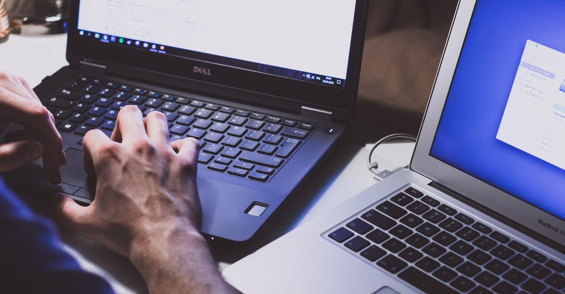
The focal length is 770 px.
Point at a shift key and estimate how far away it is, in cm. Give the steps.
Location: (260, 159)
Endpoints: (240, 155), (281, 163)
Size in pixels = sqrt((281 - 240)**2 + (163 - 155)**2) = 42 px
Actual size ~ 4.0 cm
Distance from the camera = focal length * actual size / size in pixels = 770 * 4.0 / 42 = 73.3 cm
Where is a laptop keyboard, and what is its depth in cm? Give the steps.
Location: (187, 119)
Endpoints: (45, 101), (296, 149)
Size in pixels = sqrt((296 - 45)**2 + (149 - 101)**2) = 256 px
Actual size ~ 25.9 cm
Distance from the camera = focal length * actual size / size in pixels = 770 * 25.9 / 256 = 77.9 cm
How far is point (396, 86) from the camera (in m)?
0.880
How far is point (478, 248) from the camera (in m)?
0.645
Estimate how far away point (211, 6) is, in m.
0.807
